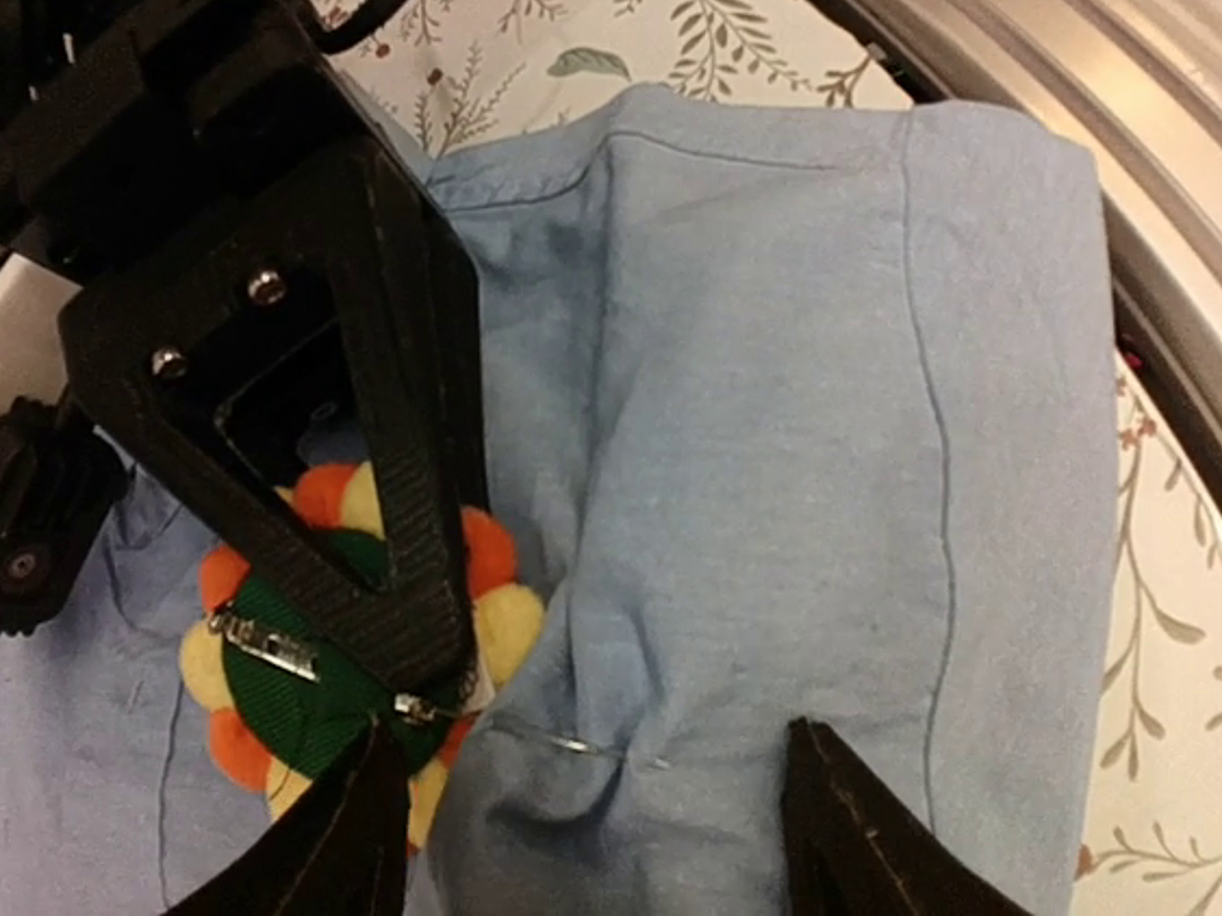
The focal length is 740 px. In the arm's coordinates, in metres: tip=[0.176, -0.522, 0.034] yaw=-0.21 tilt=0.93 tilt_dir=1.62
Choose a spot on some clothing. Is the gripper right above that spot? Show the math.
Clothing: at (771, 502)
Going straight down, the gripper lands at: (625, 754)
Offset right in the picture: about 0.024 m
Offset up in the picture: about 0.040 m
Picture right, in the arm's axes = (cos(yaw), sin(yaw)) = (cos(-0.21), sin(-0.21)) = (0.978, -0.208)
Picture up, in the arm's axes = (-sin(yaw), cos(yaw)) = (0.208, 0.978)
Move = offset right * picture right + offset up * picture up = 0.024 * (0.978, -0.208) + 0.040 * (0.208, 0.978) = (0.032, 0.034) m
Target = tip + move = (0.176, -0.522) + (0.032, 0.034) = (0.208, -0.488) m
Distance to move = sqrt(0.032^2 + 0.034^2) = 0.047 m
Lined up (within 0.02 m)? 0.047 >= 0.02, so no
